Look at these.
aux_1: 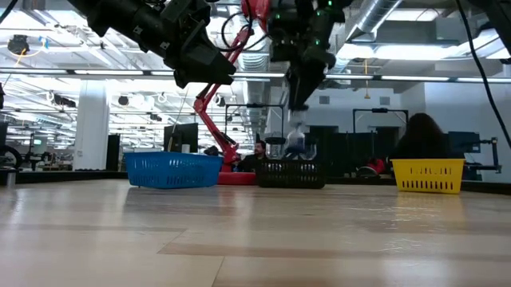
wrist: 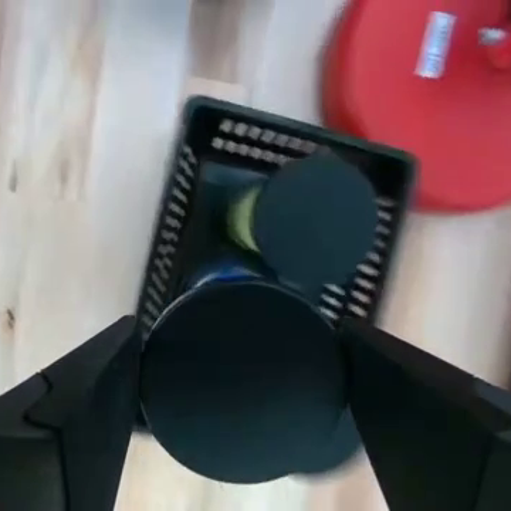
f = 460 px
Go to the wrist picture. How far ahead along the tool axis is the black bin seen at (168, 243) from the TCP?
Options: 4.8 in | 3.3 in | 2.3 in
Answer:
4.8 in
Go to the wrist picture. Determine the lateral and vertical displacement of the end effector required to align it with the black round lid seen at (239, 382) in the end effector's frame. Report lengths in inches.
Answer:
0.1 in to the left; 0.1 in down
